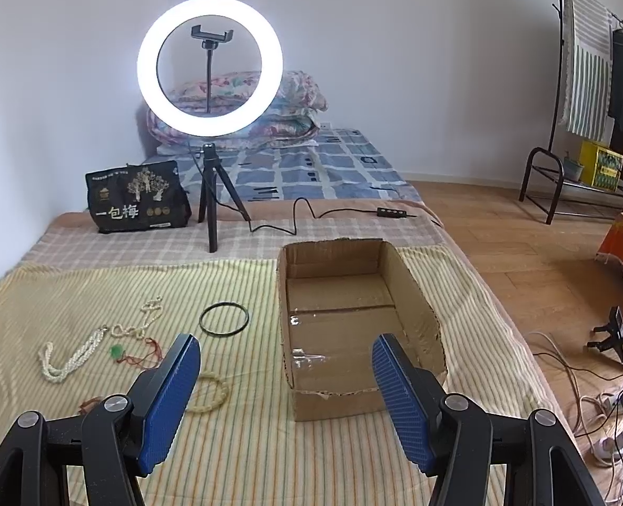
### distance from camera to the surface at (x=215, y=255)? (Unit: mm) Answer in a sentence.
The estimated depth of the surface at (x=215, y=255) from the camera is 578mm.

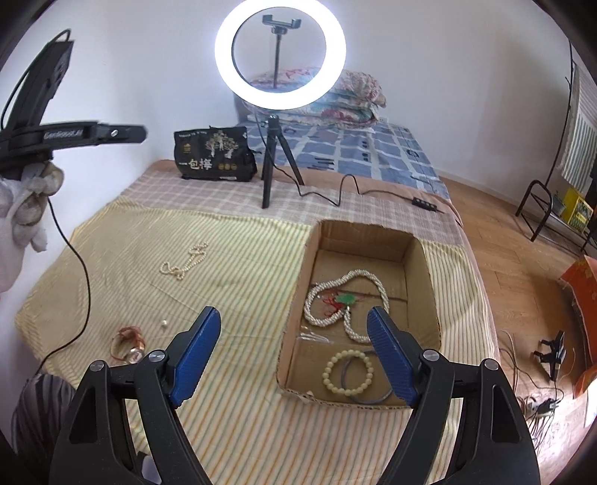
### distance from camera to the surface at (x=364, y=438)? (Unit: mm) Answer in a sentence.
The estimated depth of the surface at (x=364, y=438) from the camera is 181mm.

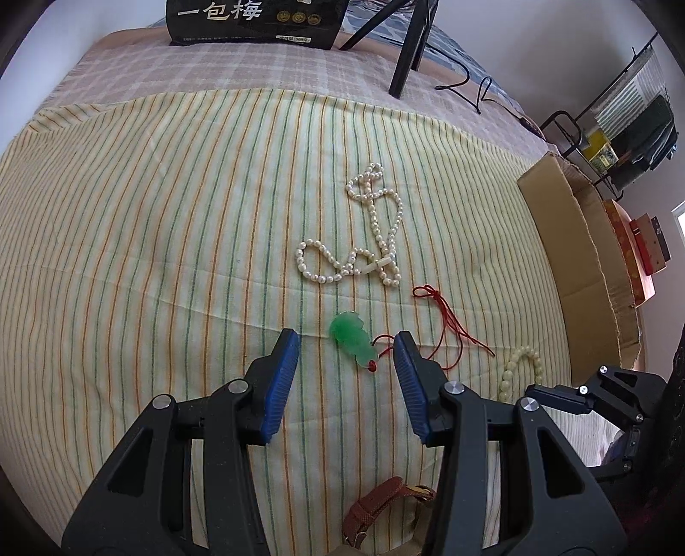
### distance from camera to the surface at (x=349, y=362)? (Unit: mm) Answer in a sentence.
The estimated depth of the surface at (x=349, y=362) from the camera is 125mm.

